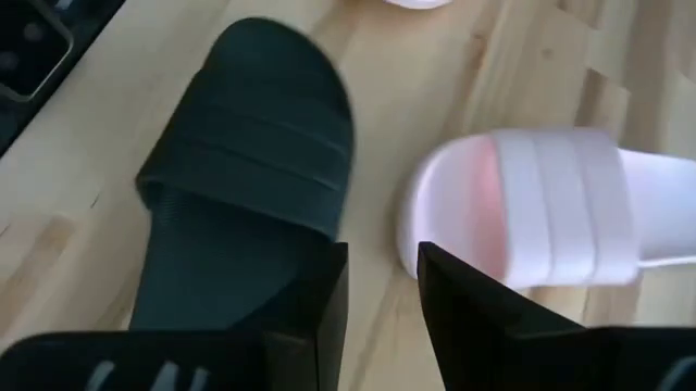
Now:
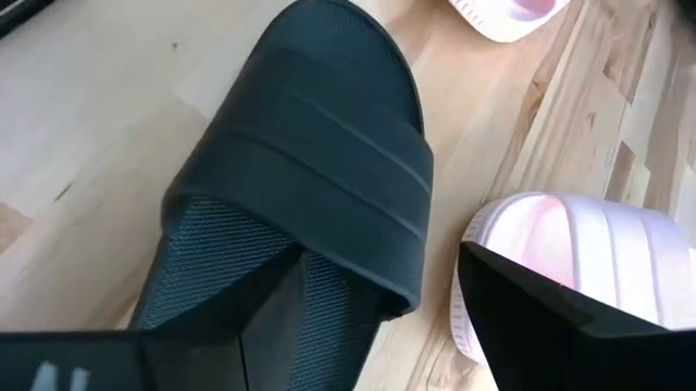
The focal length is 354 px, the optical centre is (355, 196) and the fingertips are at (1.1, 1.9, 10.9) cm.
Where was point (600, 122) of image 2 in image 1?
[558, 55]
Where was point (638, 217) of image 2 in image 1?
[571, 140]
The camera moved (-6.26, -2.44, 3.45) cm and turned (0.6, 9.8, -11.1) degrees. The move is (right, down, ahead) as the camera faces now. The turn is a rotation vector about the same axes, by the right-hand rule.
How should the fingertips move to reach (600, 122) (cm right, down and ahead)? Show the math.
Match in image 1: (558, 55)
Lens distortion: small
Corrected for the turn = (558, 55) rotated by (-0.6, -9.8, 11.1) degrees = (504, 103)
Disparity in x = 504 - 600 = -96 px
Pixels from centre = 504 - 355 = 149 px
Depth = (focal length × move right - pixels from centre × move ahead) / disparity = (354 × (-6.26) - 149 × 3.45) / (-96) = (-2216.04 - 514.05) / (-96) = -2730.09 / (-96) = 28.4 cm
Right of the camera ≈ 20.0 cm
Down from the camera ≈ -6.1 cm
Offset = (right, down, depth) - fingertips = (20.0, -6.1, 28.4) - (1.1, 1.9, 10.9) = (18.9, -8.0, 17.5) cm
If I closed now, would that point be between the fingertips? no
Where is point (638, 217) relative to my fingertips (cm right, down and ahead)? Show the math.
Match in image 1: (571, 140)
Lens distortion: small
Corrected for the turn = (571, 140) rotated by (-0.6, -9.8, 11.1) degrees = (501, 182)
Disparity in x = 501 - 638 = -137 px
Pixels from centre = 501 - 355 = 146 px
Depth = (focal length × move right - pixels from centre × move ahead) / disparity = (354 × (-6.26) - 146 × 3.45) / (-137) = (-2216.04 - 503.7) / (-137) = -2719.74 / (-137) = 19.9 cm
Right of the camera ≈ 16.2 cm
Down from the camera ≈ 1.2 cm
Offset = (right, down, depth) - fingertips = (16.2, 1.2, 19.9) - (1.1, 1.9, 10.9) = (15.1, -0.7, 9.0) cm
If I closed now, would that point be between the fingertips? no
